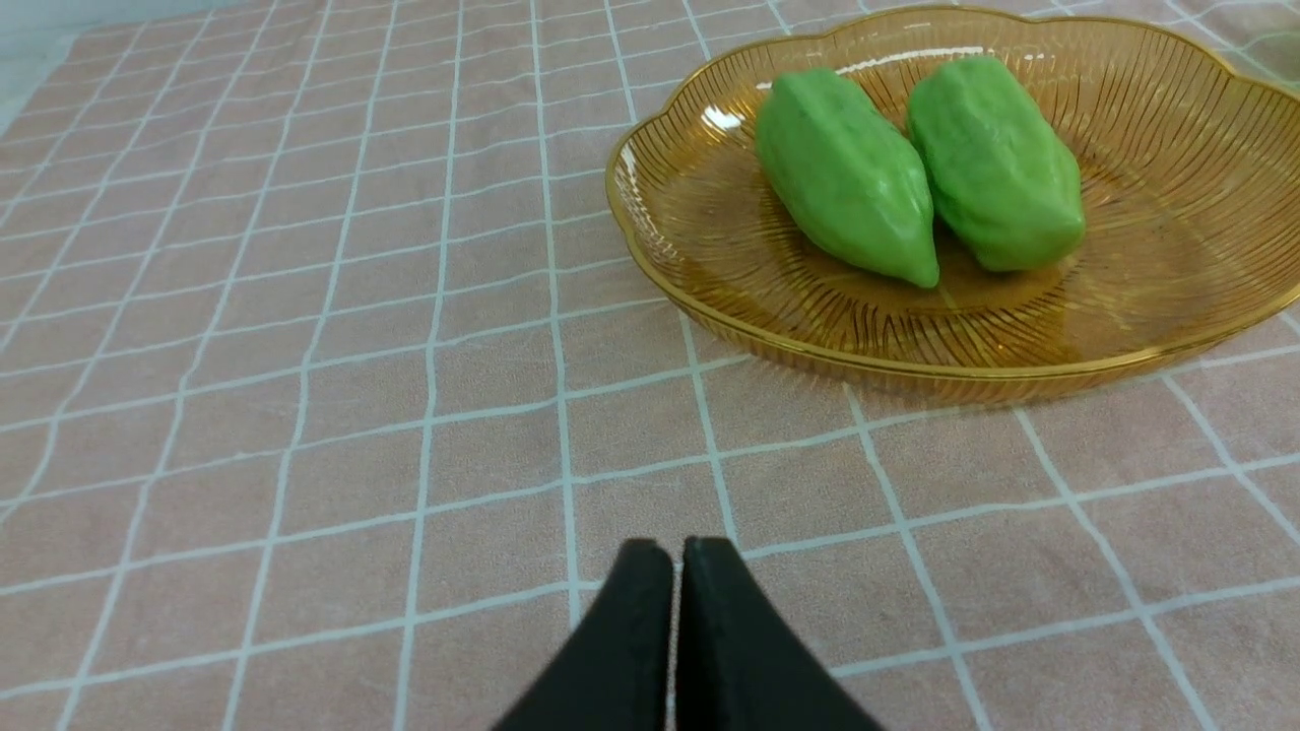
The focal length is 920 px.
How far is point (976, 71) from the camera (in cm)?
32.5
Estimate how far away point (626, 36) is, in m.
0.52
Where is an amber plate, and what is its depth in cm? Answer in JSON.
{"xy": [1180, 130], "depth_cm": 33.8}
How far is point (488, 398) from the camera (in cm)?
31.4
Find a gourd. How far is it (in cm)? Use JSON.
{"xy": [837, 155], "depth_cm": 31.2}
